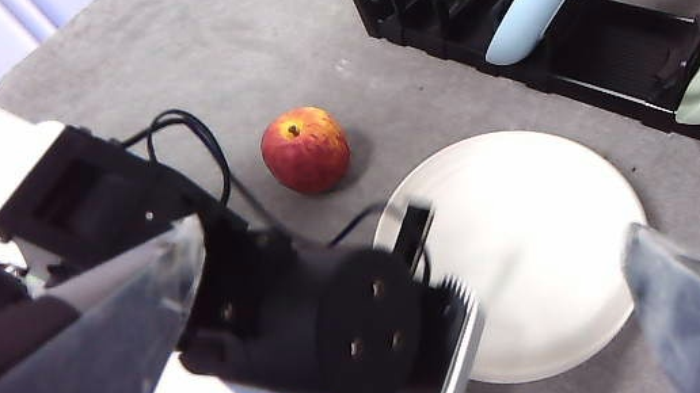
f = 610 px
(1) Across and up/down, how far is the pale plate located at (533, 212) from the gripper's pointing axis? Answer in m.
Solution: right by 0.094m; down by 0.171m
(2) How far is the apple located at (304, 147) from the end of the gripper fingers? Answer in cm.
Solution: 38.7cm
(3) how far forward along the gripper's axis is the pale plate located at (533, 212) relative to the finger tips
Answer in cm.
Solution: 31.1cm
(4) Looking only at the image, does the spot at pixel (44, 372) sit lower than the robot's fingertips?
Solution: yes
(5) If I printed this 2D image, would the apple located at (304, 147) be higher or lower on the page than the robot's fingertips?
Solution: higher
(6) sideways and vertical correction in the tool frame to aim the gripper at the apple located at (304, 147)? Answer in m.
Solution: left by 0.093m; down by 0.132m
